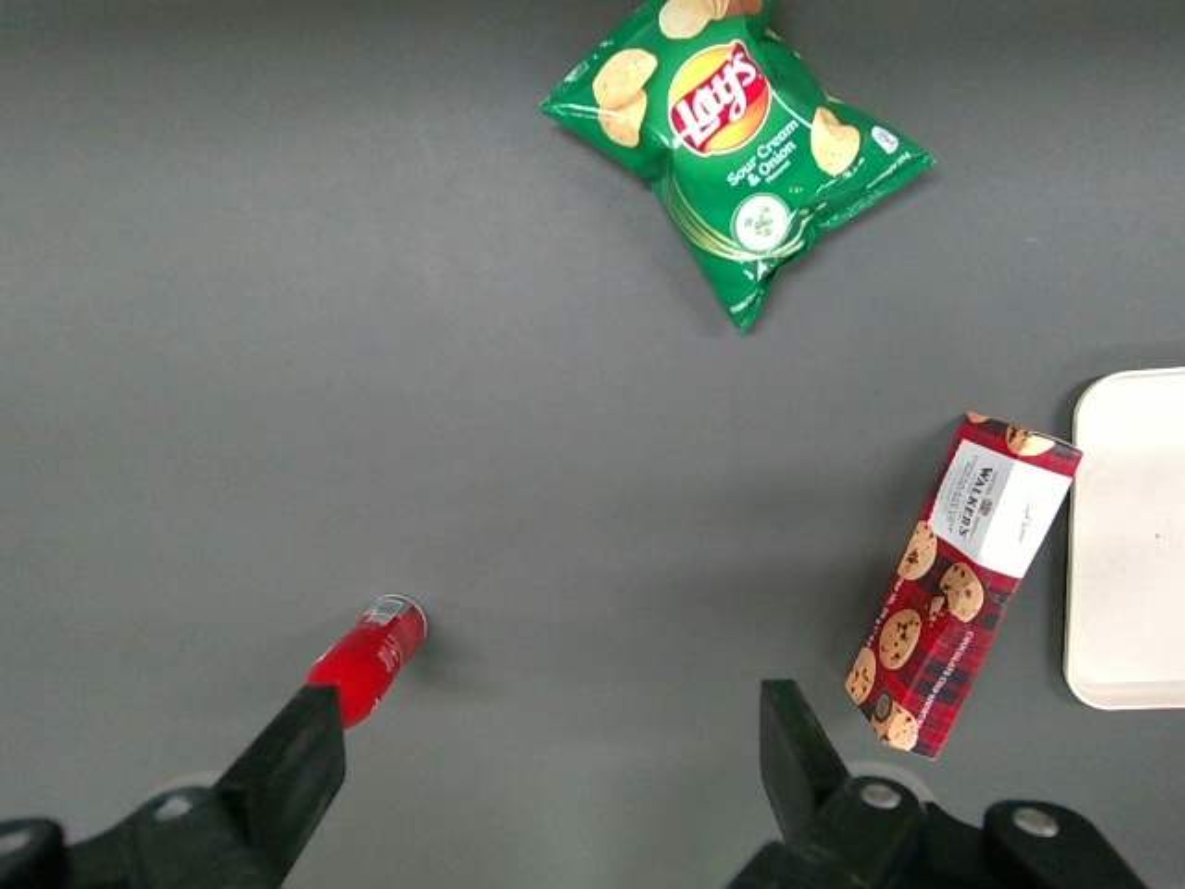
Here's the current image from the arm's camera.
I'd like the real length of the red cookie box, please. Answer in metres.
Around 0.235 meters
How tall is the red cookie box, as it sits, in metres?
Around 0.091 meters
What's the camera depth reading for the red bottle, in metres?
Around 0.481 meters
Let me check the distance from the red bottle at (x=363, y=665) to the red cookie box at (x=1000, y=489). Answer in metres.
Around 0.437 meters
